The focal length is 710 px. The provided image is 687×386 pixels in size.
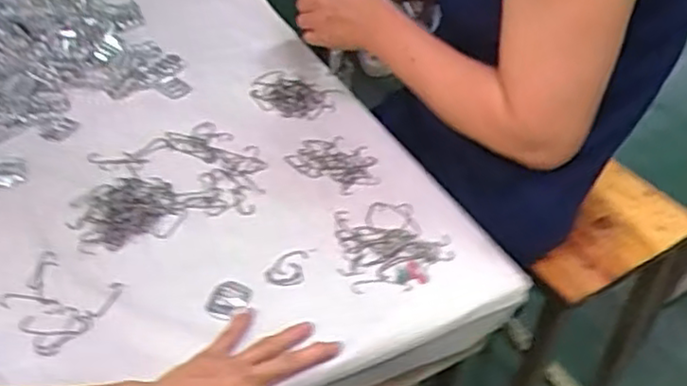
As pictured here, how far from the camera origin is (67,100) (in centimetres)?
78.7

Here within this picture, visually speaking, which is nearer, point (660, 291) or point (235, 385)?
point (235, 385)

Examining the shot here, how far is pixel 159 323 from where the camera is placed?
1.928 feet

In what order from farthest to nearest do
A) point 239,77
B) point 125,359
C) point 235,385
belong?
point 239,77 > point 125,359 > point 235,385

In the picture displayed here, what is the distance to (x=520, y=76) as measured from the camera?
719 mm

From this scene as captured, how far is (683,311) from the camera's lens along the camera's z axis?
1593mm

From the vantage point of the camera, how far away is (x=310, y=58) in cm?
88.8

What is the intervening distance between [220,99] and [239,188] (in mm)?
169

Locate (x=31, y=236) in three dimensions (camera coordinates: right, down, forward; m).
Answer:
(-0.283, 0.039, 0.642)

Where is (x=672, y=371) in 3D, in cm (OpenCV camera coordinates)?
(70.3, 38.1, 151.5)

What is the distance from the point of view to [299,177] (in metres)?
0.74

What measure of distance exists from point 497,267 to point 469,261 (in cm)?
2.6

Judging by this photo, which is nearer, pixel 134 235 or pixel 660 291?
pixel 134 235

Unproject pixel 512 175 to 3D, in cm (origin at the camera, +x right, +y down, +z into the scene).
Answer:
(18.7, -1.9, 78.6)

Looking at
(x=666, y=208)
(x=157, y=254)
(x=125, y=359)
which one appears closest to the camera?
(x=125, y=359)

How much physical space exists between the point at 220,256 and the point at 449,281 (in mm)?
209

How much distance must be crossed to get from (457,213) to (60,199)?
0.39 meters

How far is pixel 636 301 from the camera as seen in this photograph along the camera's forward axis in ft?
3.72

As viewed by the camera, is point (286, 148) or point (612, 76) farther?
point (286, 148)

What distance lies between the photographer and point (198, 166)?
729 mm

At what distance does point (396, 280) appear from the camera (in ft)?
2.11

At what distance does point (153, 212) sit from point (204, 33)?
1.090ft

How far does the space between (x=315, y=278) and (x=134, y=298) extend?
0.514 ft
